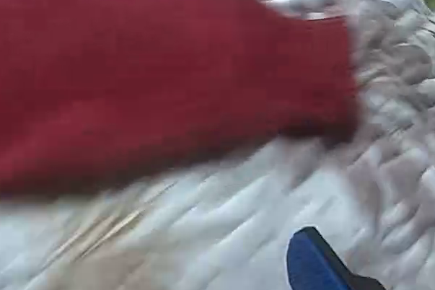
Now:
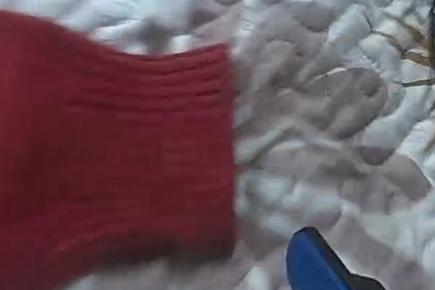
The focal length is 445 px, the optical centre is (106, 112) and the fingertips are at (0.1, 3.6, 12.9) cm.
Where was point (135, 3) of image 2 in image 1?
out of view
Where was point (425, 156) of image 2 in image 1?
out of view
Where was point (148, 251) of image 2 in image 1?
[304, 129]
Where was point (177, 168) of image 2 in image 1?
[323, 83]
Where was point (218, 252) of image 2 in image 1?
[347, 135]
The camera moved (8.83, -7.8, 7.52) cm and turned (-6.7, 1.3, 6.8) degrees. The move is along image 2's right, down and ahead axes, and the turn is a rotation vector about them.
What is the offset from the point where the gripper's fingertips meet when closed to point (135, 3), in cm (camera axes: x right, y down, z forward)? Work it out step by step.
In image 1: out of view, so can't triangulate
Estimated depth: about 17.7 cm
Right of the camera = (x - centre x) * depth / focal length = (135 - 106) * 17.7 / 445 = 1.2 cm
Down from the camera = (y - centre y) * depth / focal length = (3 - 112) * 17.7 / 445 = -4.3 cm
From the fingertips = (right, down, depth) - fingertips = (1.2, -4.3, 17.7) - (0.1, 3.6, 12.9) = (1.1, -7.9, 4.8) cm
Between the fingers? no
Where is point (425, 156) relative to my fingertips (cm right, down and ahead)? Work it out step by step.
In image 1: out of view, so can't triangulate
Estimated depth: about 15.9 cm
Right of the camera: about 14.1 cm
Down from the camera: about 1.9 cm
From the fingertips = (right, down, depth) - fingertips = (14.1, 1.9, 15.9) - (0.1, 3.6, 12.9) = (14.0, -1.7, 3.0) cm
Between the fingers? no
